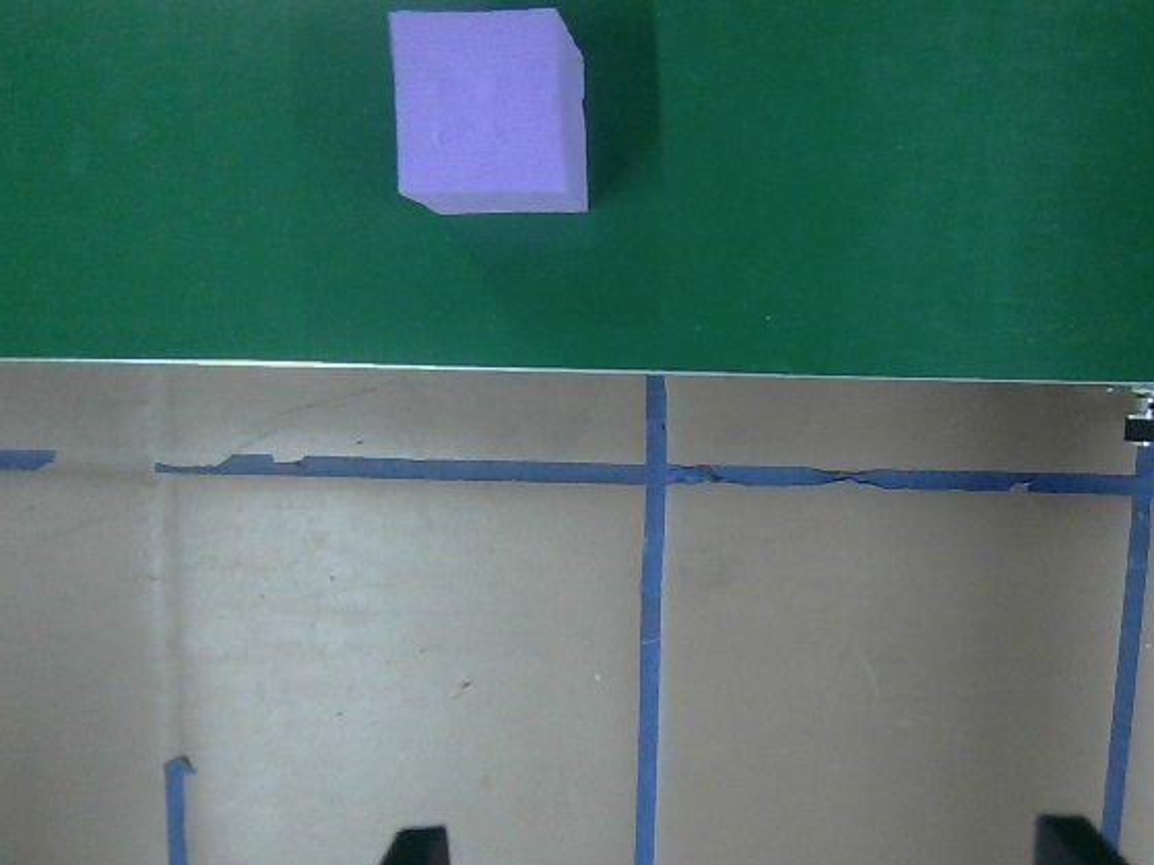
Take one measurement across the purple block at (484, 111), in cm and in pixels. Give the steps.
Actual size ≈ 6.6 cm
Endpoints: (397, 114), (581, 108)
Size in the image = sqrt((581 - 397)^2 + (114 - 108)^2) = 184 px
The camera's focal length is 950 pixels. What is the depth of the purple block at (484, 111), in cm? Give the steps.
Depth = focal length * actual size / size in the image = 950 * 6.6 / 184 = 34.1 cm
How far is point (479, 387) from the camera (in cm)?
47.4
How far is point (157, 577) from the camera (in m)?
0.491
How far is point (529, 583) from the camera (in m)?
0.487
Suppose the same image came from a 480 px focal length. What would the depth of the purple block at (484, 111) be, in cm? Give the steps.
Depth = focal length * actual size / size in the image = 480 * 6.6 / 184 = 17.2 cm
